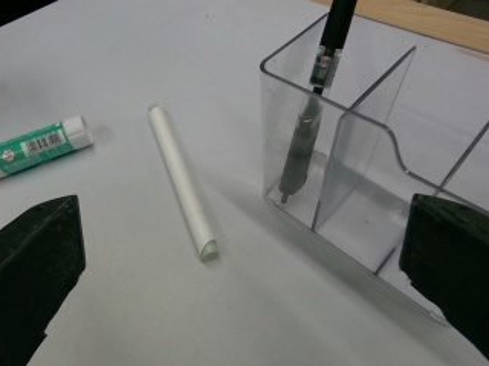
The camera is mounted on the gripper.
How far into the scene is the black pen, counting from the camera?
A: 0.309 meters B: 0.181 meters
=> B
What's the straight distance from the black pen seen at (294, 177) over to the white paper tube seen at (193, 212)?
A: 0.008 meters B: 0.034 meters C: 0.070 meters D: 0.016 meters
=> C
